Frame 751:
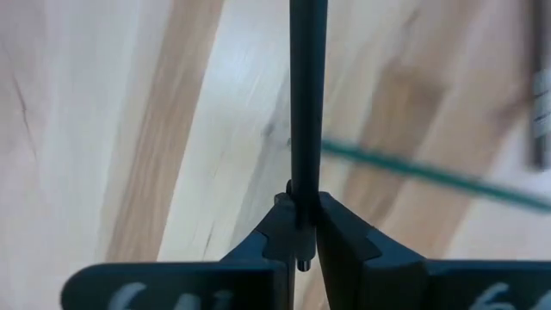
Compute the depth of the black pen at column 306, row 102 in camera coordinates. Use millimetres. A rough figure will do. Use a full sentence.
The black pen at column 306, row 102 has a depth from the camera of 89 mm.
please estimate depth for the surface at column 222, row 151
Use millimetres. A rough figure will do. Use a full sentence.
The range from the camera to the surface at column 222, row 151 is 179 mm.
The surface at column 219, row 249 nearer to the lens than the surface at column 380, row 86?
No.
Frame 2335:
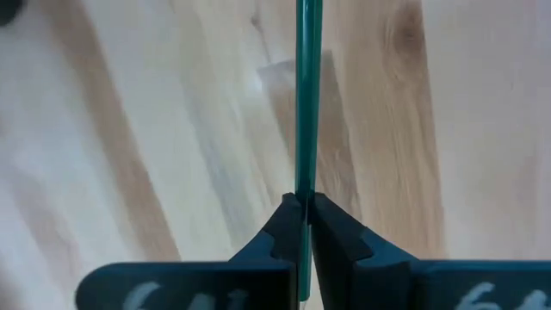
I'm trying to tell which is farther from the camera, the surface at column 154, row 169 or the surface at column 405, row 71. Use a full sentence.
For the surface at column 154, row 169 versus the surface at column 405, row 71, the deeper object is the surface at column 154, row 169.
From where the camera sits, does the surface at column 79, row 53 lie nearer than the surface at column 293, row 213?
No.
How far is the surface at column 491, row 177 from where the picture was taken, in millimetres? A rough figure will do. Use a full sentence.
The depth at the surface at column 491, row 177 is 152 mm.
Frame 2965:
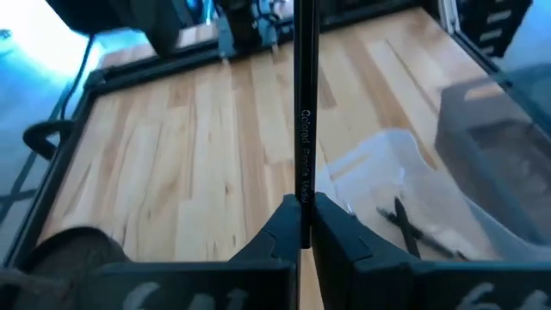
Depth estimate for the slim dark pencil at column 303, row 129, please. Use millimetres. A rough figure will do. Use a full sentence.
Looking through the camera, the slim dark pencil at column 303, row 129 is about 89 mm away.
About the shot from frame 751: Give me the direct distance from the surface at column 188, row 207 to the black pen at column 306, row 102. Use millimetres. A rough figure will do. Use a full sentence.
The real-world distance between the surface at column 188, row 207 and the black pen at column 306, row 102 is approximately 132 mm.
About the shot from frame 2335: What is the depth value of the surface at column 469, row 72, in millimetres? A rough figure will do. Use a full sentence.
The depth at the surface at column 469, row 72 is 140 mm.
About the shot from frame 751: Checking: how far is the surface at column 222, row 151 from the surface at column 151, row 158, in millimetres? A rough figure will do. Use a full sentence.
The distance separating the surface at column 222, row 151 and the surface at column 151, row 158 is roughly 48 mm.
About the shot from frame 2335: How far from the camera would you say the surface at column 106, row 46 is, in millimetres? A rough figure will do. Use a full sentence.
The camera sees the surface at column 106, row 46 at a depth of 174 mm.
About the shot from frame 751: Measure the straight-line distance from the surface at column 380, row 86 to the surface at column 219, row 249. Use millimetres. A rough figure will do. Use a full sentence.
Measured point to point, the surface at column 380, row 86 and the surface at column 219, row 249 are 150 mm apart.
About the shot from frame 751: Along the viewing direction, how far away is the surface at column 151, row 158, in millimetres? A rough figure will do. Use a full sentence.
The camera sees the surface at column 151, row 158 at a depth of 182 mm.
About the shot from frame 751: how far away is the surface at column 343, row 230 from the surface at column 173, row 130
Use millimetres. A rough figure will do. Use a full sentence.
A string stretched from the surface at column 173, row 130 to the surface at column 343, row 230 would measure 137 mm.
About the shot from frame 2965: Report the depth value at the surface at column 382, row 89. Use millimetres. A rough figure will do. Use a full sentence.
The surface at column 382, row 89 is at a depth of 453 mm.
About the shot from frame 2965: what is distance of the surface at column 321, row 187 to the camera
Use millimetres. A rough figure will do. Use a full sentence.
Measured from the camera, the surface at column 321, row 187 is 371 mm away.
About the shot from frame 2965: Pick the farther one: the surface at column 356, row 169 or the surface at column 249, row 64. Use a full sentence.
Given the surface at column 356, row 169 and the surface at column 249, row 64, the farther one from the lens is the surface at column 249, row 64.
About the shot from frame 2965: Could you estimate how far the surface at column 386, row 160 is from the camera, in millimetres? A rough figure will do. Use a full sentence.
The distance from the camera to the surface at column 386, row 160 comes out to 374 mm.
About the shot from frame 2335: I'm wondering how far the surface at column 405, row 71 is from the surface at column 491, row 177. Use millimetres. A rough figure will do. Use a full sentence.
Going straight from the surface at column 491, row 177 to the surface at column 405, row 71 covers 76 mm.
